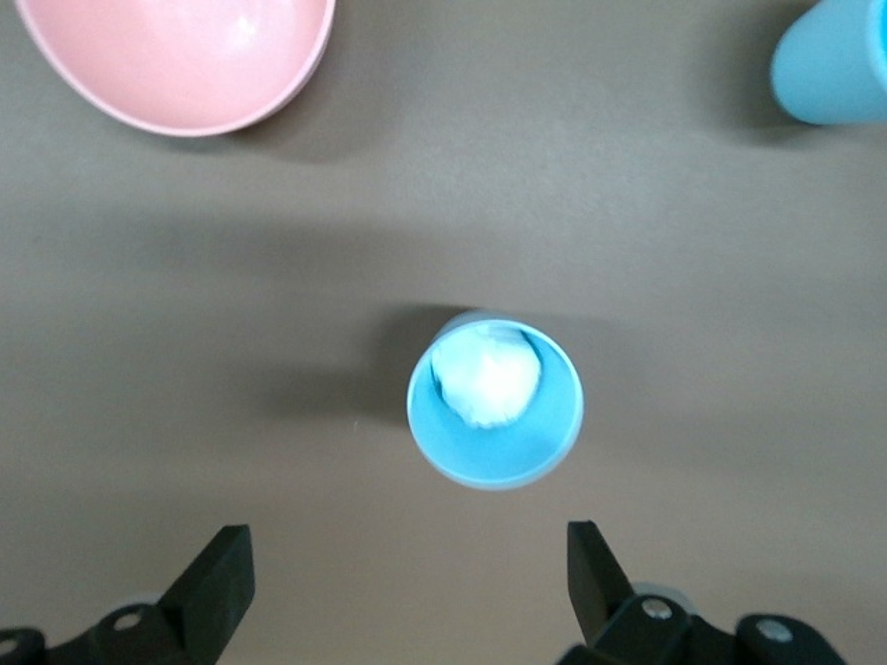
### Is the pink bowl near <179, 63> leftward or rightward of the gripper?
left

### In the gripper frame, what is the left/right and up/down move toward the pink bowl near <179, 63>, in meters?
left 0.120 m and up 0.181 m

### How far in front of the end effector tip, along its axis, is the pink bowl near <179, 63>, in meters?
0.122 m

